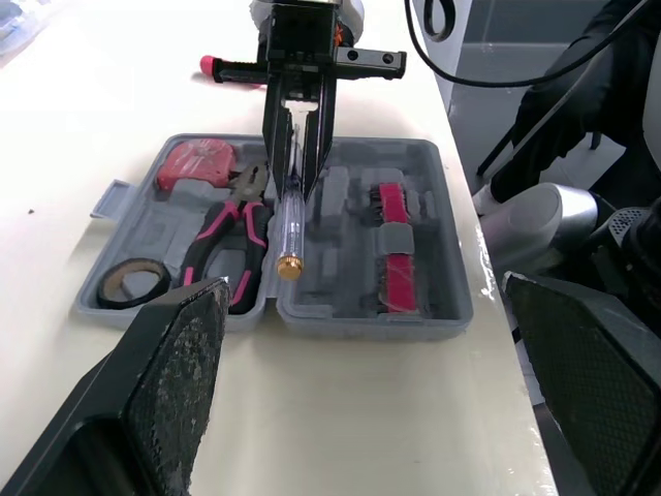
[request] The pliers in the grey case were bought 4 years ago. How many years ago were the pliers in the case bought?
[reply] 4 years ago
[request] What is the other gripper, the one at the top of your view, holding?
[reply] A clear-handled screwdriver
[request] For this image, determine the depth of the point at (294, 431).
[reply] ~218mm
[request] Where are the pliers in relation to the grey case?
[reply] The pliers are lying in the left half of the open grey case.
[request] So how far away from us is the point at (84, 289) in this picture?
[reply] ~260mm
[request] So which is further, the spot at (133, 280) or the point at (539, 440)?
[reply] The spot at (133, 280)
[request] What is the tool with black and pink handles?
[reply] A pair of pliers
